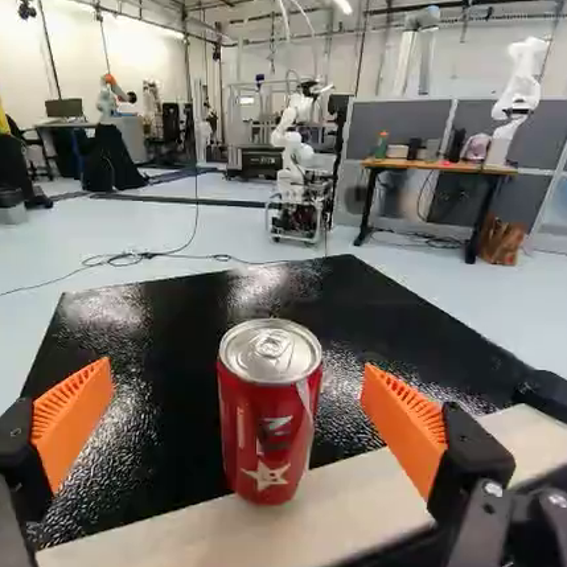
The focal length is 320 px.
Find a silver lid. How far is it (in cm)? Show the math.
Pixel: (263, 350)
Edges: (220, 351), (320, 351)
Apparent size = 320 - 220 = 100 px
Physical size ≈ 5.2 cm
Depth = focal length * physical size / apparent size = 320 * 5.2 / 100 = 16.6 cm
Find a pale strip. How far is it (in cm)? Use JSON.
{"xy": [225, 549], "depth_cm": 17.7}
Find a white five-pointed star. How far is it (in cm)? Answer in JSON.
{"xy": [267, 476], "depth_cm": 17.8}
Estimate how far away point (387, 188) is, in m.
3.23
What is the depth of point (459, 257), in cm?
273.6
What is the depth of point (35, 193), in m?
4.02
